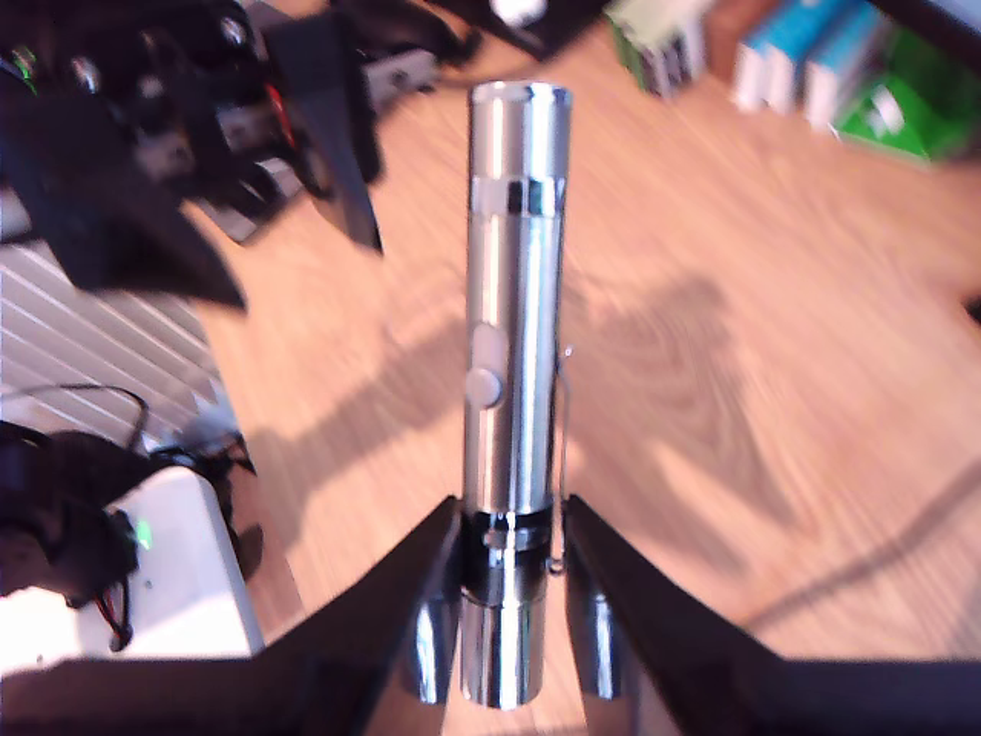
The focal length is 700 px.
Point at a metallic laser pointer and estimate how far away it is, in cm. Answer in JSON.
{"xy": [518, 118], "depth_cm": 10.2}
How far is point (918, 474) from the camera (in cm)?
37.7
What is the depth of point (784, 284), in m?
0.456
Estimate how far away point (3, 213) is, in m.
0.208
